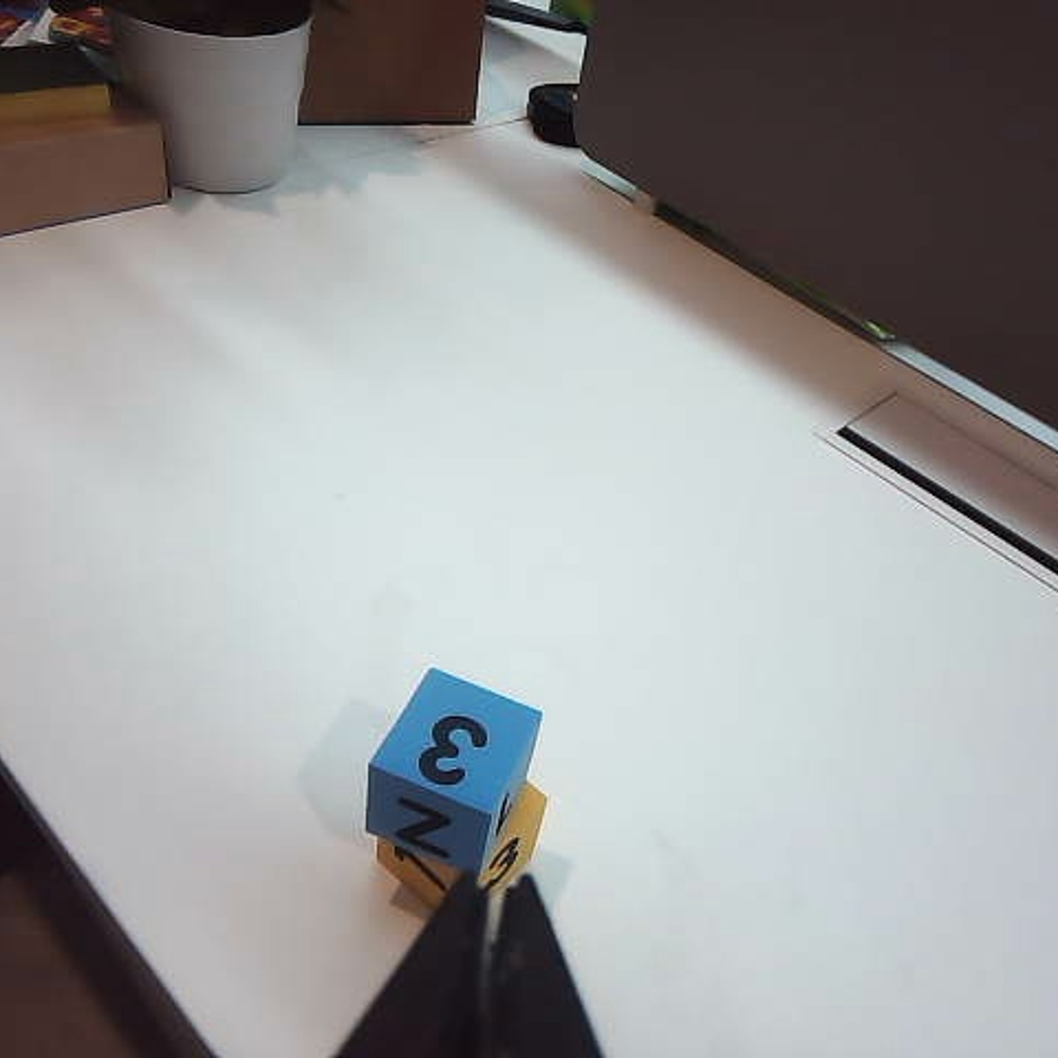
### need width of the blue block
Reply in plain English.
For the blue block, the width is 5.3 cm.

### What's the camera depth reading for the blue block? Reply in plain English.
Relative to the camera, the blue block sits at a depth of 37.1 cm.

